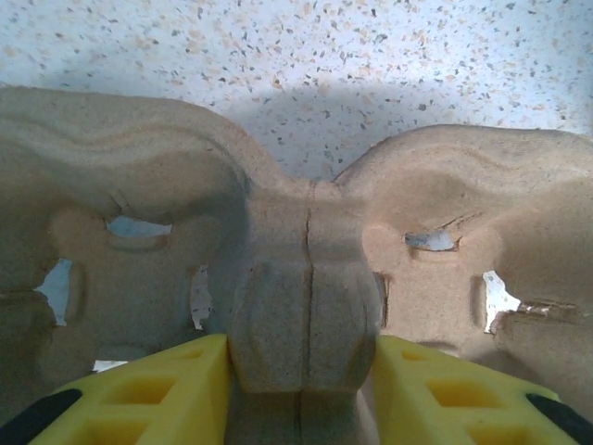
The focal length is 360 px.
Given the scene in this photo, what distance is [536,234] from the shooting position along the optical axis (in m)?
0.12

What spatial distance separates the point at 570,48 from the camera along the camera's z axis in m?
0.18

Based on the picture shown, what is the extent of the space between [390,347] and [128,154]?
75 mm

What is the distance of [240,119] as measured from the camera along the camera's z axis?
0.15 metres

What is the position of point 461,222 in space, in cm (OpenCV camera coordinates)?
(5.5, 0.0, 11.9)

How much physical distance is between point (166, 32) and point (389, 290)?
5.32 inches

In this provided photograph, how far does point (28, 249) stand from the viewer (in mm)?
108

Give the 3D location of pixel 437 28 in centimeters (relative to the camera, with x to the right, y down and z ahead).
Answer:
(6.7, -9.1, 16.8)

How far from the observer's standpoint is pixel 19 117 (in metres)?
0.08

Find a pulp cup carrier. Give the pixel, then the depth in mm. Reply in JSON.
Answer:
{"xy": [305, 278], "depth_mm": 84}

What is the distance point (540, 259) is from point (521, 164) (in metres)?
0.05

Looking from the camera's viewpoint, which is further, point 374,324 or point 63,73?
point 63,73

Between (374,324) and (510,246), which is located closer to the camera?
(374,324)

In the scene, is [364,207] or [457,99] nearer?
[364,207]

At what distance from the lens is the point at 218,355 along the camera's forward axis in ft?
0.26

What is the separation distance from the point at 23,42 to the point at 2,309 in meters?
0.10

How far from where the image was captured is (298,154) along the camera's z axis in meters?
0.16

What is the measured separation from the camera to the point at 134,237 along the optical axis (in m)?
0.12
